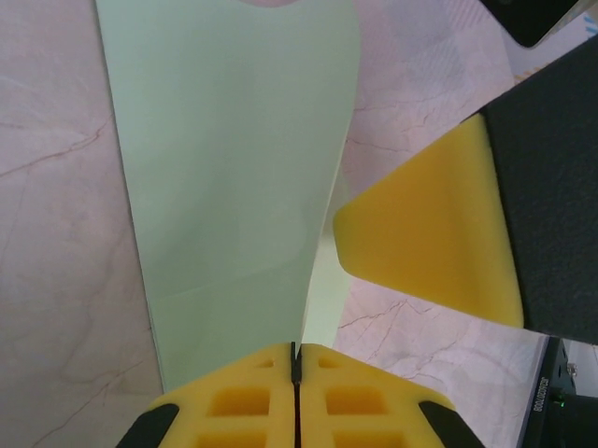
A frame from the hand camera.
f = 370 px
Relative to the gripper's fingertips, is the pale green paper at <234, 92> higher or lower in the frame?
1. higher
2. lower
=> 1. higher
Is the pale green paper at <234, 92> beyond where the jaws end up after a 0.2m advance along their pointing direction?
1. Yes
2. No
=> 2. No
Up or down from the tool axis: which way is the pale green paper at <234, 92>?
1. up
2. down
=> 1. up
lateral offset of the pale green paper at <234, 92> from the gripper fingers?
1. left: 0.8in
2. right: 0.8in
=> 1. left: 0.8in
